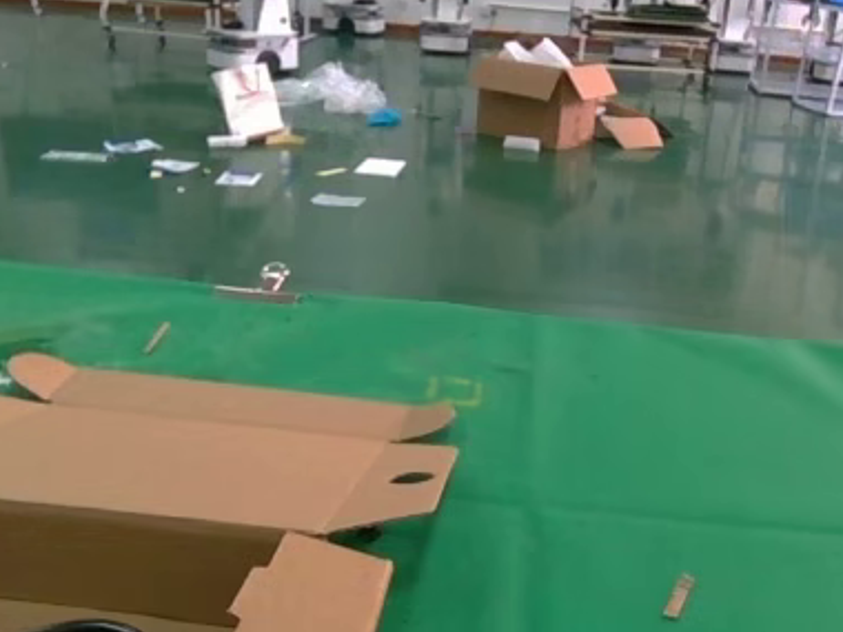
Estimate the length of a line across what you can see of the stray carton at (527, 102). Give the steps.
Actual span ≈ 56.7 cm
Edges: (480, 98), (597, 108)
Apparent span = √((597 − 480)² + (108 − 98)²) = 117 px
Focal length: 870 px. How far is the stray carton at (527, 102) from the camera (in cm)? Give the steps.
Distance = focal length × actual span ÷ apparent span = 870 × 56.7 ÷ 117 = 421.6 cm
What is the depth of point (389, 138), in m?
4.18
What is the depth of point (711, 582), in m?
0.46
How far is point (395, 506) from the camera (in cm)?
42.3
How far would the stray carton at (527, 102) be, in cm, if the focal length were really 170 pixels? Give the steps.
Distance = focal length × actual span ÷ apparent span = 170 × 56.7 ÷ 117 = 82.4 cm
